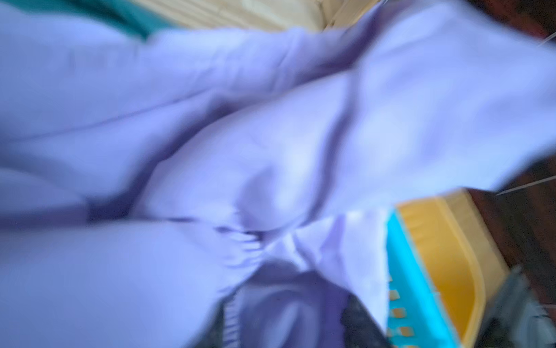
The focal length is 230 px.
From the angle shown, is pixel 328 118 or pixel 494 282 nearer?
pixel 328 118

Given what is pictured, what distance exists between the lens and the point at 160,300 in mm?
68

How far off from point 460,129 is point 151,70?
0.103 m

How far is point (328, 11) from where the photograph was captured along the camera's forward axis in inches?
16.86

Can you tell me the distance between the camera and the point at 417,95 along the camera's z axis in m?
0.073

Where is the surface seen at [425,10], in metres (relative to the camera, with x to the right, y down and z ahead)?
(0.050, -0.051, 0.078)

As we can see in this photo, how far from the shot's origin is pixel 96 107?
0.249 ft

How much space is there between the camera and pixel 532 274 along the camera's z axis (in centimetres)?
46.2

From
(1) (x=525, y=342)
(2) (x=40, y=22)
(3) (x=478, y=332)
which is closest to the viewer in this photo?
(2) (x=40, y=22)

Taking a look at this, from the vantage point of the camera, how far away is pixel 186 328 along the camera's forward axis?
0.225ft

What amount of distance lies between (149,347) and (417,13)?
127 mm

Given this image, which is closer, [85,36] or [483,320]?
[85,36]

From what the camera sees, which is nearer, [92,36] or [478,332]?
[92,36]

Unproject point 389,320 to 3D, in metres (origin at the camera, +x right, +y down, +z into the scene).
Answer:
(0.076, 0.095, 0.157)

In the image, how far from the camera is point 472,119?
0.237ft

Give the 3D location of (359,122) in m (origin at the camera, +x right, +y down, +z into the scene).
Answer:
(0.026, -0.015, 0.073)

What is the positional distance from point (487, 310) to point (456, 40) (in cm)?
47.1

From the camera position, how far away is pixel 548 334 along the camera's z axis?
1.442ft

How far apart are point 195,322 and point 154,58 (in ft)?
0.268

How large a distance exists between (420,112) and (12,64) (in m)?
0.118

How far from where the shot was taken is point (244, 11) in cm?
31.4

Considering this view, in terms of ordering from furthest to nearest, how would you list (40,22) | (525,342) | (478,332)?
(525,342) → (478,332) → (40,22)

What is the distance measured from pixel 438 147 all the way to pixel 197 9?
0.298m
